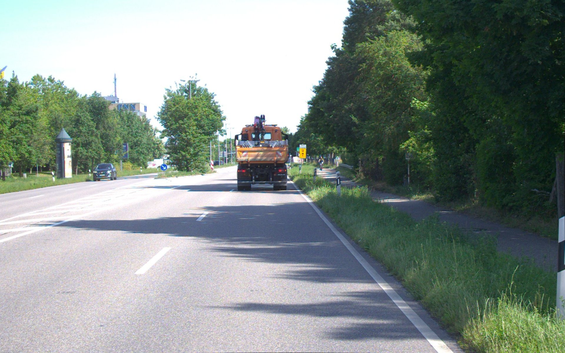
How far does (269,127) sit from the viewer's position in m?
49.0

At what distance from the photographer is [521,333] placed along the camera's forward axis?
718cm

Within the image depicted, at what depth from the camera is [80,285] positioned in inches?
473

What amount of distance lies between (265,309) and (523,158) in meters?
13.4

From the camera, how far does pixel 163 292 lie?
1143 cm

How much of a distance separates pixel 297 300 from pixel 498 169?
1546cm

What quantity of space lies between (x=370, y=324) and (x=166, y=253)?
282 inches

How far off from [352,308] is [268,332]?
5.54 feet

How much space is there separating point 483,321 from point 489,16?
452 inches

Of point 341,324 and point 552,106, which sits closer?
point 341,324

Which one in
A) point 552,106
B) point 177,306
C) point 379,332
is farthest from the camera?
point 552,106

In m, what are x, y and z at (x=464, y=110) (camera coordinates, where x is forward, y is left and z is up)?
(31.02, -5.67, 1.90)

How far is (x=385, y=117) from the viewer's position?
4517 centimetres

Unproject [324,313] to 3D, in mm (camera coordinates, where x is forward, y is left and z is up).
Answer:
(9824, -431, -1358)

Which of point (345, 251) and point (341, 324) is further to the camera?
point (345, 251)

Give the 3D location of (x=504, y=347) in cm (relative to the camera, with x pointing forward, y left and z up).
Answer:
(725, -161, -125)

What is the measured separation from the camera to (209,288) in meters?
11.7

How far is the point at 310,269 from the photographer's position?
1375 cm

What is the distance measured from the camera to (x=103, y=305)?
10415 mm

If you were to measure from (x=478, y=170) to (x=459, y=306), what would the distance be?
70.3 ft

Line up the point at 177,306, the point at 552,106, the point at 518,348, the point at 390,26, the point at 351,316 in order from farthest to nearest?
the point at 390,26 → the point at 552,106 → the point at 177,306 → the point at 351,316 → the point at 518,348

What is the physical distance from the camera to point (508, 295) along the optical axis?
8.82 metres

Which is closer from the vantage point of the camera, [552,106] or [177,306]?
[177,306]
